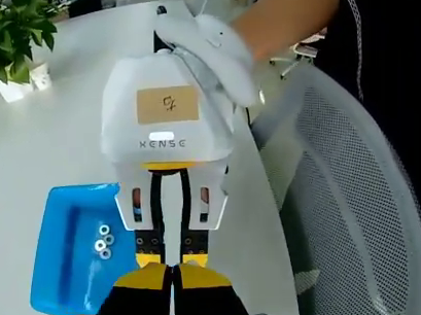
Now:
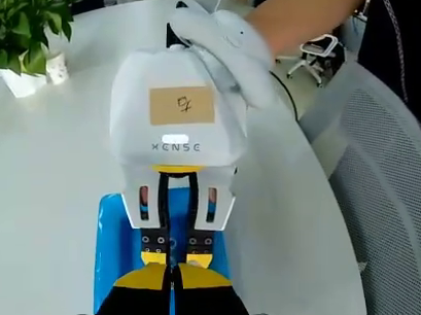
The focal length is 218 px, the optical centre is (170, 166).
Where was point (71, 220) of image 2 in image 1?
[36, 208]
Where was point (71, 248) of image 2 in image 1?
[33, 229]
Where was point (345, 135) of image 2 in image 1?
[296, 135]
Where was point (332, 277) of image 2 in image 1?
[258, 279]
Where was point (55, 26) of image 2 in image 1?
[37, 39]
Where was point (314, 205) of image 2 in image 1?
[247, 206]
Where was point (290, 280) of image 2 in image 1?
hidden
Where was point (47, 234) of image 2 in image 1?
[18, 218]
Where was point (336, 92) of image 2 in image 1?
[286, 93]
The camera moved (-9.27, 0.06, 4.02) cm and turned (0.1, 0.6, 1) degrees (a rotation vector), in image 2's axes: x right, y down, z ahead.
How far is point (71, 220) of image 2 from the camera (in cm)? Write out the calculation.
Same point in image 1: (36, 208)
Lens distortion: too large to triangulate
Estimated depth ~ 26.4 cm
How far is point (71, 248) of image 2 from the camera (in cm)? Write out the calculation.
Same point in image 1: (33, 229)
Lens distortion: too large to triangulate
Estimated depth ~ 24.0 cm
